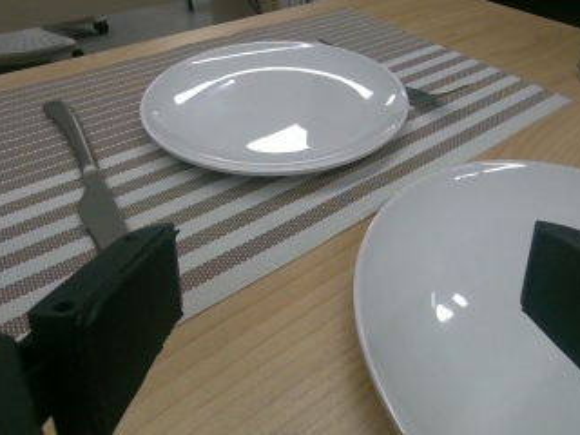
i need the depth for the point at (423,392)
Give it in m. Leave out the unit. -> 0.149
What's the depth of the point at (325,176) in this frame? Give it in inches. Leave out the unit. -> 10.2
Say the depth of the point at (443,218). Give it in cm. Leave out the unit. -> 21.2
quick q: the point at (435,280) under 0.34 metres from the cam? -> Yep.
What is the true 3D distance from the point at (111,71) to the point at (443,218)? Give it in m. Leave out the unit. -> 0.329
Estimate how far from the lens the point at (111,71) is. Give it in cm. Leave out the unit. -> 37.4
